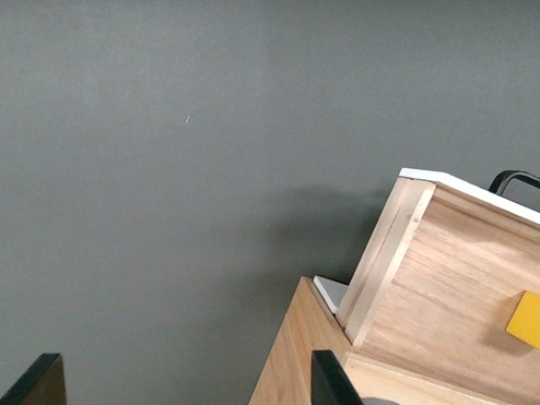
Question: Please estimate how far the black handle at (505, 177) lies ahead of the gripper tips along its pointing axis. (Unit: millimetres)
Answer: Roughly 245 mm

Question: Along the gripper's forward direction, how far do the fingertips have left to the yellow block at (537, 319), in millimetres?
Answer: Roughly 261 mm

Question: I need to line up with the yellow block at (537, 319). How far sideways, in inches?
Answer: Right 13.3 in

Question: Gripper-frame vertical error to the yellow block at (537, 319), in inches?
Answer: Down 2.5 in

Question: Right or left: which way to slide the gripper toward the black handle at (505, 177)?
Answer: Right

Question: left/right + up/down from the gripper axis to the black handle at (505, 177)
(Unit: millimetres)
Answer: Right 286 mm; up 82 mm

